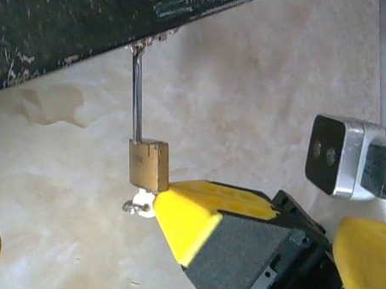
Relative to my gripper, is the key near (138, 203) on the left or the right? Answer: left
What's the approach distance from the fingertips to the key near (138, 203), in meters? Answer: 0.077 meters
